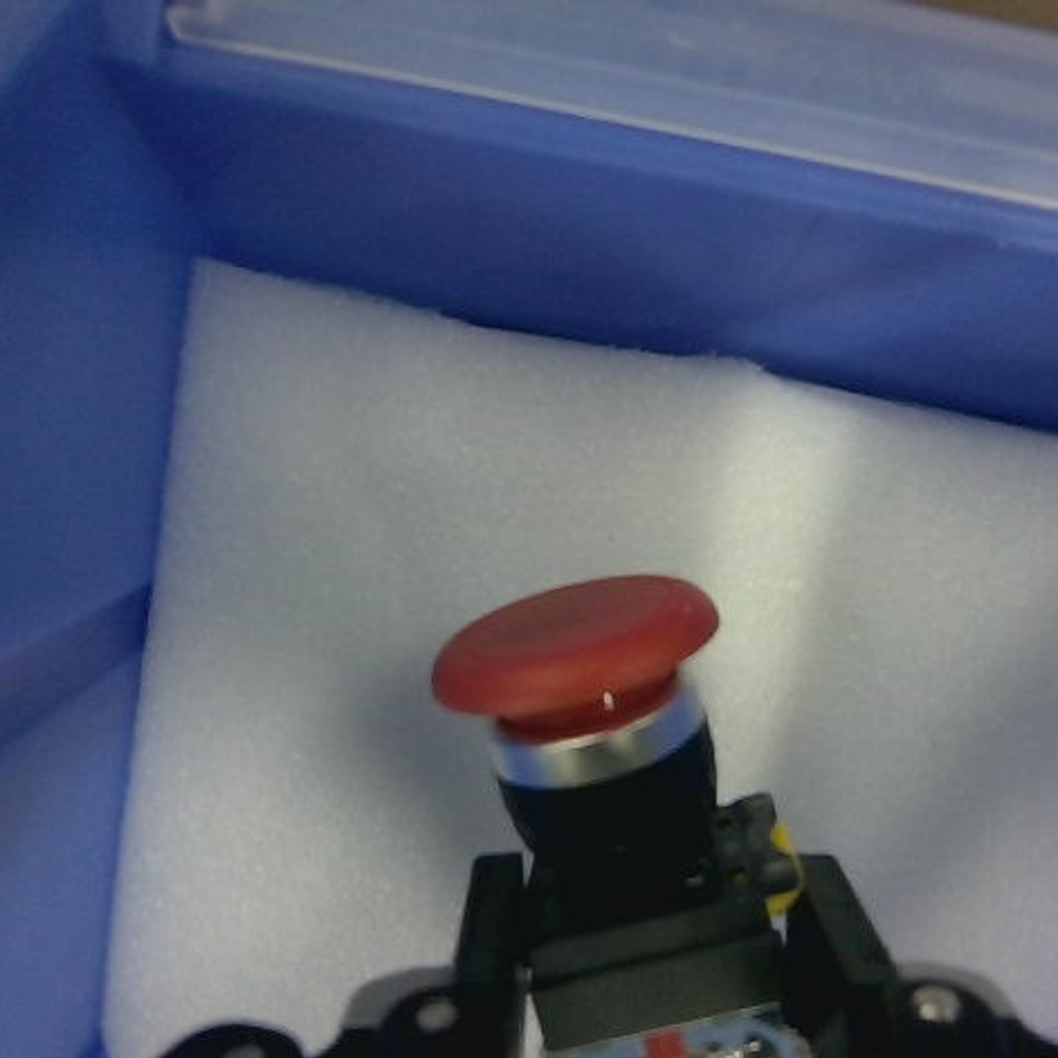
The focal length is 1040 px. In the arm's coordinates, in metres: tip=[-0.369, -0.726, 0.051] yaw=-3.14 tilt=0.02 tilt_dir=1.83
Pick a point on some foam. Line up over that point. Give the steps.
Foam: pixel (949, 668)
Going straight down, the gripper lands at: (656, 922)
Gap right in the picture ~ 0.052 m
Gap up in the picture ~ 0.034 m
Picture right, in the arm's axes = (cos(yaw), sin(yaw)) = (cos(-3.14), sin(-3.14)) = (-1.000, -0.002)
Picture up, in the arm's axes = (-sin(yaw), cos(yaw)) = (0.002, -1.000)
Move = gap right * picture right + gap up * picture up = 0.052 * (-1.000, -0.002) + 0.034 * (0.002, -1.000) = (-0.052, -0.034) m
New position = tip + move = (-0.369, -0.726) + (-0.052, -0.034) = (-0.421, -0.760) m
Length of the move = sqrt((-0.052)**2 + (-0.034)**2) = 0.062 m
Lined up to begin with (within 0.02 m)? 0.062 >= 0.02, so no
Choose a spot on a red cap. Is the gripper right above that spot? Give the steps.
Red cap: pixel (576, 661)
Going straight down, the gripper lands at: (656, 922)
Gap right in the picture ~ -0.012 m
Gap up in the picture ~ 0.047 m
Picture right, in the arm's axes = (cos(yaw), sin(yaw)) = (cos(-3.14), sin(-3.14)) = (-1.000, -0.002)
Picture up, in the arm's axes = (-sin(yaw), cos(yaw)) = (0.002, -1.000)
Move = gap right * picture right + gap up * picture up = -0.012 * (-1.000, -0.002) + 0.047 * (0.002, -1.000) = (0.012, -0.047) m
New position = tip + move = (-0.369, -0.726) + (0.012, -0.047) = (-0.357, -0.773) m
Length of the move = sqrt(0.012**2 + (-0.047)**2) = 0.049 m
Lined up (within 0.02 m)? 0.049 >= 0.02, so no
